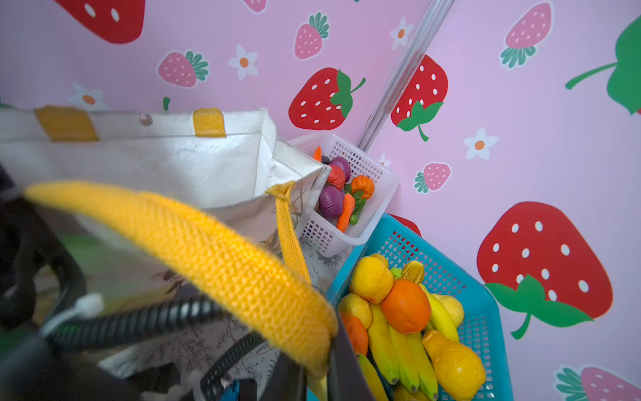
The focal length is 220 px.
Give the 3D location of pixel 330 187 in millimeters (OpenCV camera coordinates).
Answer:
(30, -16, 511)

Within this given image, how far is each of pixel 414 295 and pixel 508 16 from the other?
0.529 meters

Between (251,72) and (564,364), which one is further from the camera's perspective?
(251,72)

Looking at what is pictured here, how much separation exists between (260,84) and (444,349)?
1.931 feet

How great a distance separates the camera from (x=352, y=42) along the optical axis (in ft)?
1.746

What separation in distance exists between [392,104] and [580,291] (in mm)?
532

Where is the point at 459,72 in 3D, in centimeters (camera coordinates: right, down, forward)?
(32.5, -26.1, 51.0)

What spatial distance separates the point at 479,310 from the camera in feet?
1.367

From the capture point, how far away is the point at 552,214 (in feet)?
1.224

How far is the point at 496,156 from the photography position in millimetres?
444

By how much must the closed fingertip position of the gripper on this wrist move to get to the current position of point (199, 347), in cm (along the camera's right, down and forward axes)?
(-15.0, 13.2, 19.4)

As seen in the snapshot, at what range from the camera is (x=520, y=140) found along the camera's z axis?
0.412 m

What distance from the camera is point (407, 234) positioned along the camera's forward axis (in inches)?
18.19

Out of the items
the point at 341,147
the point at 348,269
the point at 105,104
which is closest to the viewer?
the point at 348,269

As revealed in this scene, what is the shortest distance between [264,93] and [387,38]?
1.082ft

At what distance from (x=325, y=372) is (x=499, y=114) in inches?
21.87

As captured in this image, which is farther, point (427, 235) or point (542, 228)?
point (427, 235)

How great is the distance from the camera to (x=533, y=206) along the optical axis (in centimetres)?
39.3

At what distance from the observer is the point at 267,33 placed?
46.5 cm

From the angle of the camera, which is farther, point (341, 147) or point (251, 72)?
point (341, 147)

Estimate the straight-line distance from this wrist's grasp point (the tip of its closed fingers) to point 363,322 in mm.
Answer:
293

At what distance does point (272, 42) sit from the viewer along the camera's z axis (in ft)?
1.565

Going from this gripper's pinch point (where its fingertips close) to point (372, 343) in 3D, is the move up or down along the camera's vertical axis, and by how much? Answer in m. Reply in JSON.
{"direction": "down", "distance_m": 0.158}

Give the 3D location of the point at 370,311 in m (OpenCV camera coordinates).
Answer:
(0.086, 0.174, 0.359)

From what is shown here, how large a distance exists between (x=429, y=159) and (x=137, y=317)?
2.000 ft

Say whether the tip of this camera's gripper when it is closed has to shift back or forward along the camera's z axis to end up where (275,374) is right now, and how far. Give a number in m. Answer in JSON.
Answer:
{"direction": "back", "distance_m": 0.032}

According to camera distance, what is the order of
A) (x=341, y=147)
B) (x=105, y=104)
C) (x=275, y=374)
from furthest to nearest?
1. (x=341, y=147)
2. (x=105, y=104)
3. (x=275, y=374)
